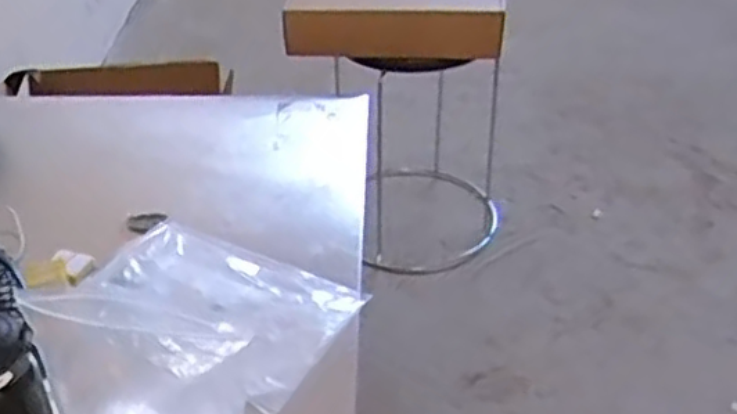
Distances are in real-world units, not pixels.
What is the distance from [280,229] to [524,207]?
1.007 metres

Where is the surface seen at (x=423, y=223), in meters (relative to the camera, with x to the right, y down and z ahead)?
(0.117, 0.038, 1.906)

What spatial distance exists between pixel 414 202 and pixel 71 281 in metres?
1.104

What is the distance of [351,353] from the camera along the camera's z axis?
0.896 meters

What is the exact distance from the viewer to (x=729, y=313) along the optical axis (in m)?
1.666

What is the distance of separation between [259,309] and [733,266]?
1.211m

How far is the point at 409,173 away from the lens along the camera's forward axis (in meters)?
2.028

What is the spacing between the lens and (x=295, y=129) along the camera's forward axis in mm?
1341

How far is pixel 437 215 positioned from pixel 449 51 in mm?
511

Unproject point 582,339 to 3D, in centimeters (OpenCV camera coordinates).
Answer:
(38.7, 24.6, 160.3)

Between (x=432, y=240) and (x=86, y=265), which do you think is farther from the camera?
(x=432, y=240)

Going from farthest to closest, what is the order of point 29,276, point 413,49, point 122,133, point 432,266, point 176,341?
point 432,266, point 413,49, point 122,133, point 29,276, point 176,341

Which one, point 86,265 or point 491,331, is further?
point 491,331

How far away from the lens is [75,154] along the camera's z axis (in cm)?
133.1

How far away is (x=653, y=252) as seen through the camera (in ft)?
6.038

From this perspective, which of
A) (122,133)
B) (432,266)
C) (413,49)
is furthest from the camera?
(432,266)

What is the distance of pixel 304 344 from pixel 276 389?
0.079m

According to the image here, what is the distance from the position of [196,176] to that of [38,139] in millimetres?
310

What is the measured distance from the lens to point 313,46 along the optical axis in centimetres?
157.7

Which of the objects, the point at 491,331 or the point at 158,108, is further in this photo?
the point at 491,331

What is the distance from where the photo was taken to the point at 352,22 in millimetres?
1484

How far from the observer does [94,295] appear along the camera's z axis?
1.998ft

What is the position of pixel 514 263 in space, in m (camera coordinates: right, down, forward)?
(0.291, 0.117, 1.762)
